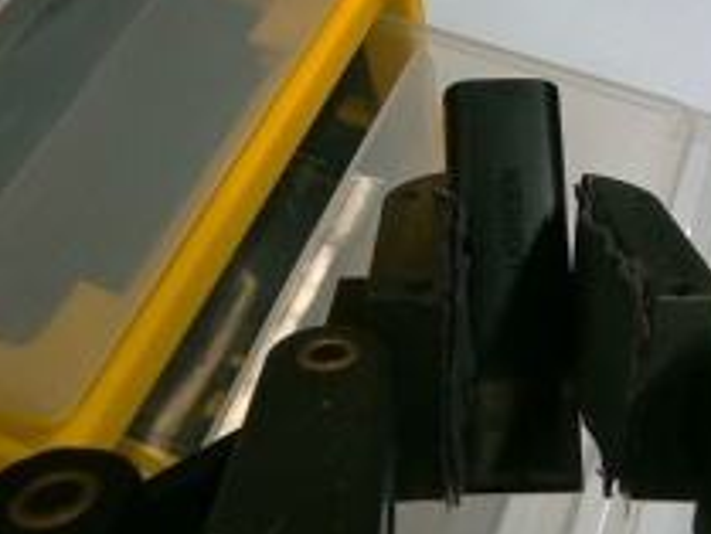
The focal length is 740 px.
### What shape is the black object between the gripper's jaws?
It is a long, narrow block with rounded corners.

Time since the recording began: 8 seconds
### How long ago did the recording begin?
8 seconds ago

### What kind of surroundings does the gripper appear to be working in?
It is working among plastic containers, with a pale, plain surface behind them.

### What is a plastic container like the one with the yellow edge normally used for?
It is normally used for storing and organizing things.

### Camera distance of the spot at (505,215)? Roughly is fine.
9 cm

